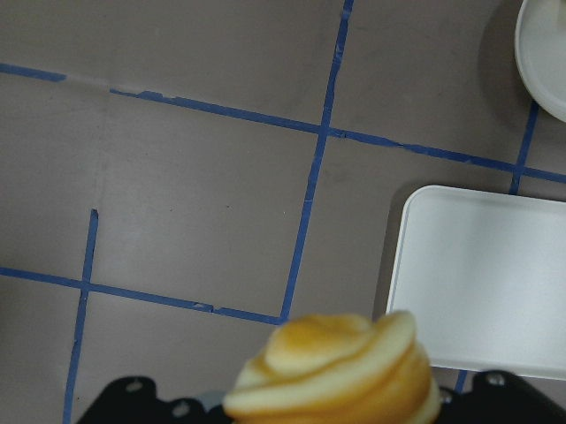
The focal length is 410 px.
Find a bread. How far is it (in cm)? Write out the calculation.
Location: (334, 368)
Endpoints: (243, 367), (429, 367)
Apparent span = 429 − 243 = 186 px
True span ≈ 5.8 cm
Distance = focal length × true span / apparent span = 410 × 5.8 / 186 = 12.8 cm
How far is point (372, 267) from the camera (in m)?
0.50
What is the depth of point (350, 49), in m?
0.47
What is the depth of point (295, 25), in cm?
46.1
